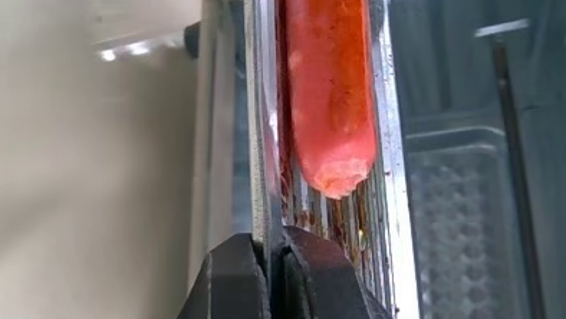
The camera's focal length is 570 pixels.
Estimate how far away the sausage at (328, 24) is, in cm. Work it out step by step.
Physical span ≈ 1.5 cm
Edges: (285, 28), (365, 22)
Span in the image = √((365 − 285)² + (28 − 22)²) = 80 px
Depth = focal length × physical span ÷ span in the image = 570 × 1.5 ÷ 80 = 10.7 cm
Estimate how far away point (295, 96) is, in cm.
10.6
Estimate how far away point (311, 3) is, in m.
0.11
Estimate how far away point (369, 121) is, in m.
0.10
